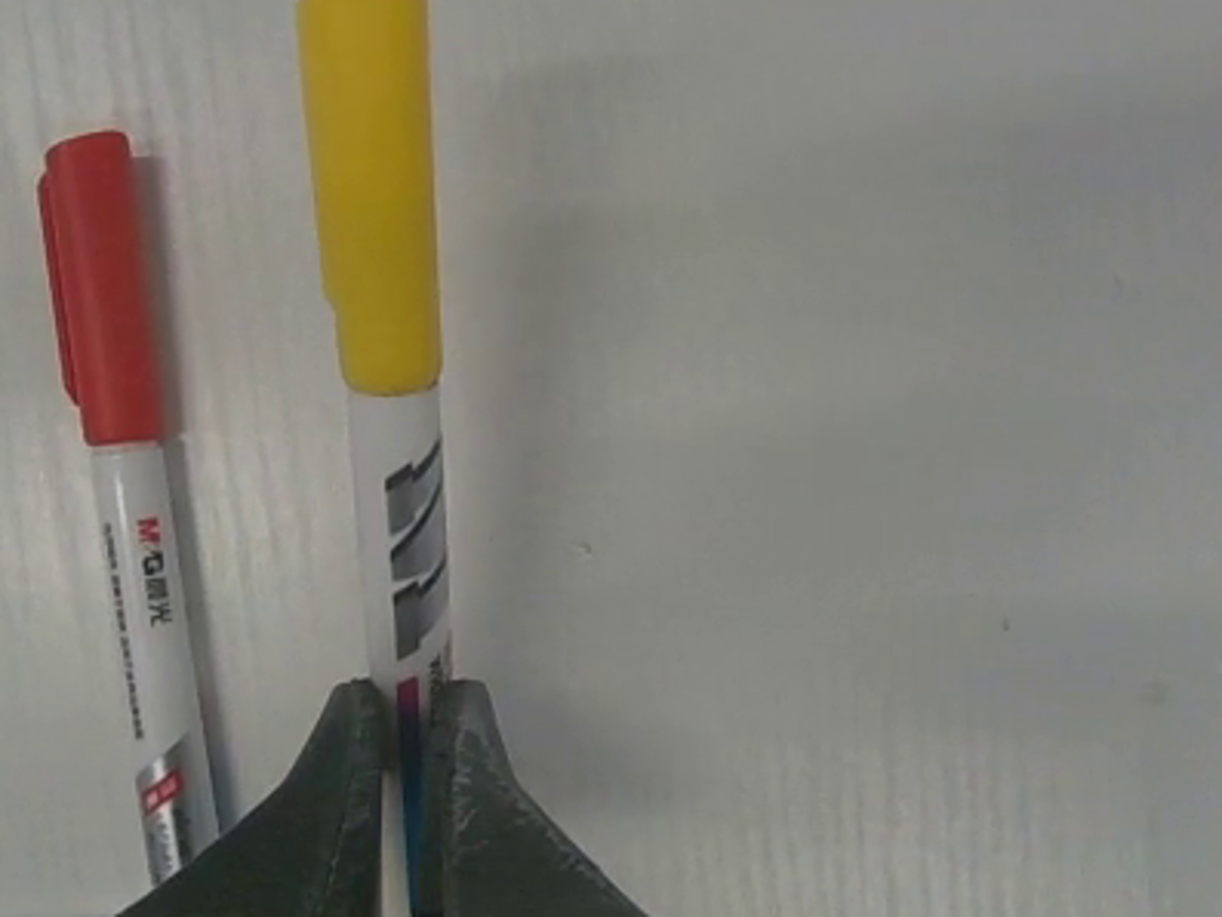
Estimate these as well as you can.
The real-world width of the red cap at (87, 195) is close to 1.2 centimeters.
At full length, the red cap at (87, 195) measures close to 4.1 centimeters.
The depth of the yellow cap at (361, 16) is 9.4 centimeters.
